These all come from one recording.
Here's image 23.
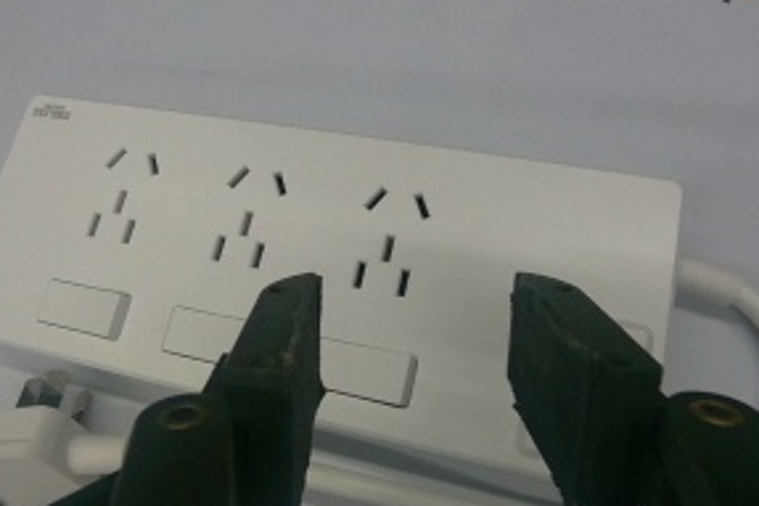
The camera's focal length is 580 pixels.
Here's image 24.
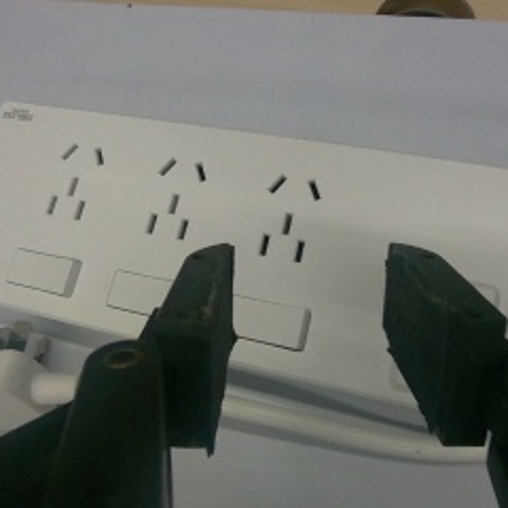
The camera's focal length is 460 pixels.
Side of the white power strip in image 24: left.
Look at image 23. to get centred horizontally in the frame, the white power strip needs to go right.
